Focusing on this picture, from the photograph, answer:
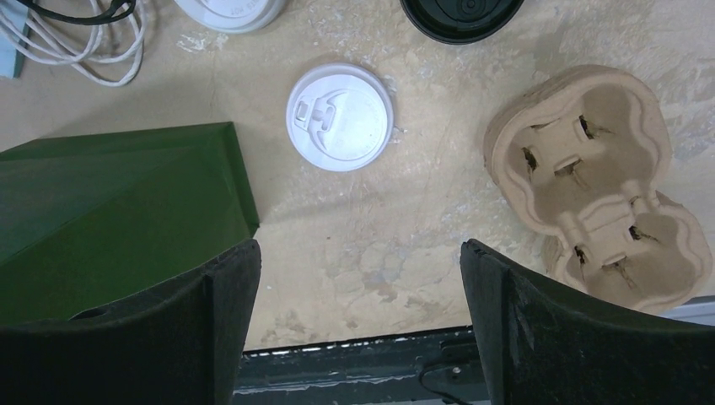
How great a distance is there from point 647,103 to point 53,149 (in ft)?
1.463

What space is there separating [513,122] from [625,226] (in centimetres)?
11.9

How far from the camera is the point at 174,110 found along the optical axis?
0.329 meters

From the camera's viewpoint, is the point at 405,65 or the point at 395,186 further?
the point at 395,186

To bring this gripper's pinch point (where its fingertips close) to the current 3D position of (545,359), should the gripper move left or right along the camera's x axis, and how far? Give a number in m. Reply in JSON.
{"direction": "right", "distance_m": 0.042}

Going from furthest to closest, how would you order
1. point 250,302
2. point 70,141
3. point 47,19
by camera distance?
point 70,141 → point 47,19 → point 250,302

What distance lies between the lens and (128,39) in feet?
0.989

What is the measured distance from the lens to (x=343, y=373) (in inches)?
18.72

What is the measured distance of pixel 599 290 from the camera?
0.324m

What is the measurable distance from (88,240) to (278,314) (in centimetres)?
29.1

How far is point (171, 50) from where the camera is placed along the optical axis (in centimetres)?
30.4

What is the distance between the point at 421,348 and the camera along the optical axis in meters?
0.443

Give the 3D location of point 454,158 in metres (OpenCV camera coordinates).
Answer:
(0.081, -0.045, 0.327)

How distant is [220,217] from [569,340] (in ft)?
0.890

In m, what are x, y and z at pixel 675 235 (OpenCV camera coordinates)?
(0.232, 0.020, 0.270)

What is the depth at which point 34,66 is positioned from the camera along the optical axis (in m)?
0.321

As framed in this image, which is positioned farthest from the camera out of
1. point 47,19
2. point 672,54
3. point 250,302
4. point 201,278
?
point 47,19

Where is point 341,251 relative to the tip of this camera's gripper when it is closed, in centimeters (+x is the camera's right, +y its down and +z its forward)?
(-2.3, 3.1, 23.8)

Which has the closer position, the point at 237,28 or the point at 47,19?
the point at 237,28

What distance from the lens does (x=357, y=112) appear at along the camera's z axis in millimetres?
294

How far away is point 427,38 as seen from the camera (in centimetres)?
28.3

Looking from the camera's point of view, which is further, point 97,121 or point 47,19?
point 97,121

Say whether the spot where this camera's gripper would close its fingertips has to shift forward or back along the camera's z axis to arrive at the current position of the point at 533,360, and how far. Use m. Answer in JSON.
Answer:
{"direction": "back", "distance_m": 0.064}

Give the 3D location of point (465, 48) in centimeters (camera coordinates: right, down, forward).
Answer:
(7.8, -12.4, 28.3)

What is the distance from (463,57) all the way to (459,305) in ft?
0.850

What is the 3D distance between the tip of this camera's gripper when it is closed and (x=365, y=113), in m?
0.171

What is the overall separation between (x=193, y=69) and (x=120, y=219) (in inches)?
6.71
